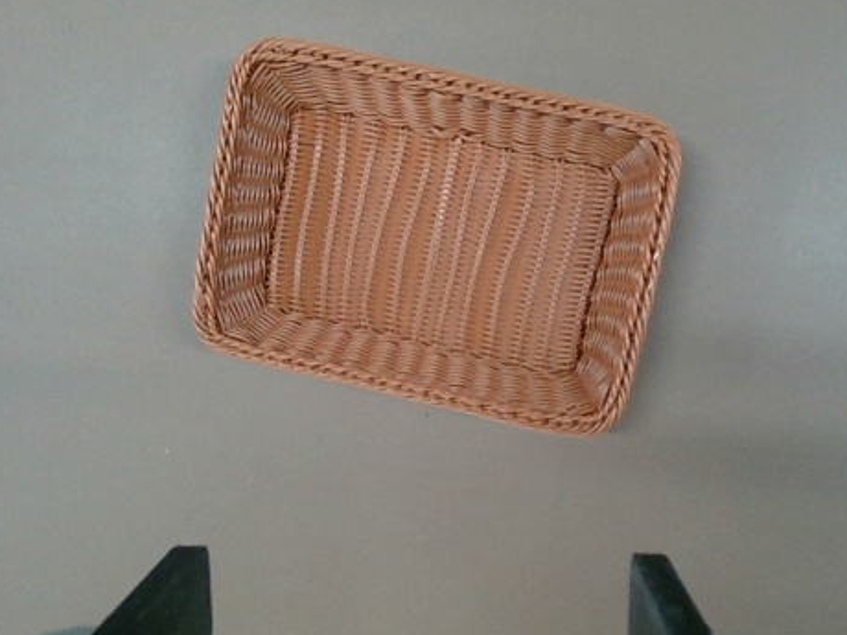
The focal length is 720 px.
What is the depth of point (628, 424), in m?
0.602
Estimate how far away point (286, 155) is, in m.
0.596
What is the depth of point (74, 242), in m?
0.619
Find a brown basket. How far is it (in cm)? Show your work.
Location: (242, 203)
Endpoints: (210, 189), (653, 285)
Size in pixels = √((653 − 210)² + (285 − 189)²) = 453 px
Real size ≈ 34.4 cm
Depth = focal length × real size / size in pixels = 720 × 34.4 / 453 = 54.7 cm
